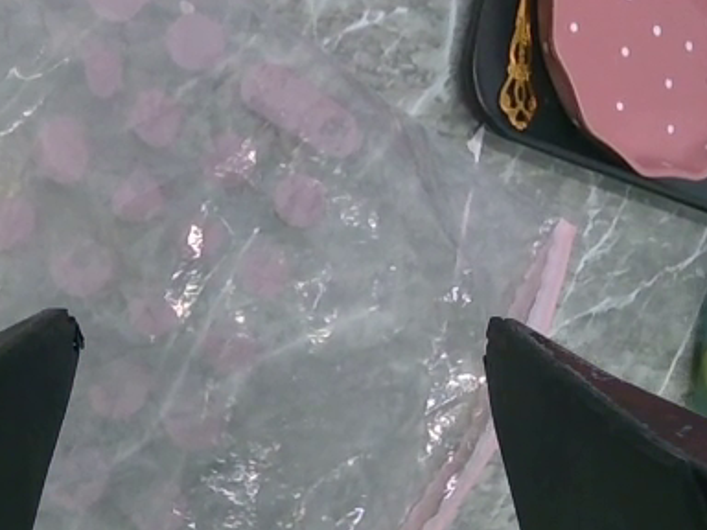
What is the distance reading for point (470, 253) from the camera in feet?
1.354

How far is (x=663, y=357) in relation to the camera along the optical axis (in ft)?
1.605

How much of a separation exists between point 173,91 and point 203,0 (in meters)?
0.047

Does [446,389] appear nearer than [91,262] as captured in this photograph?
No

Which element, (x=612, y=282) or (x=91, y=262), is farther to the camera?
(x=612, y=282)

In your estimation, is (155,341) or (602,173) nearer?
(155,341)

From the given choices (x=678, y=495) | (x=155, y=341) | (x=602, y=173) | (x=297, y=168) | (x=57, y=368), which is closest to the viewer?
(x=678, y=495)

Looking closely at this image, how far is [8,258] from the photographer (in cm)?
29.4

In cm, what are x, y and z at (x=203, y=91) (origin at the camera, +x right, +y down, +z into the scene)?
(-7.1, -8.3, 33.6)

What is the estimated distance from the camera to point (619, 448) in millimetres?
91

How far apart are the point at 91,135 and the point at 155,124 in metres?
0.030

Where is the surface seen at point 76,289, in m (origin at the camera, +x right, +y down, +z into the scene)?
(-0.122, 0.011, 0.309)

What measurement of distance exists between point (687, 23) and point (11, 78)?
415 mm

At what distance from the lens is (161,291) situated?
32.8 centimetres

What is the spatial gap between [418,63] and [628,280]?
200 mm

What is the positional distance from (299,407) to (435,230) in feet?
0.399

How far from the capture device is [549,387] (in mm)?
114

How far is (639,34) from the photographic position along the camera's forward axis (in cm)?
45.9

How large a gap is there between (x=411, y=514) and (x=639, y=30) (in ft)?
1.068

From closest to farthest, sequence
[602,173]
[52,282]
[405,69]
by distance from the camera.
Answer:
1. [52,282]
2. [405,69]
3. [602,173]

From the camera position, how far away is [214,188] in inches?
13.37

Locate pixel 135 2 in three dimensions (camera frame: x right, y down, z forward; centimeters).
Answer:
(-10.0, -12.0, 31.9)

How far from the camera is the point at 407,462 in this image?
1.297 ft
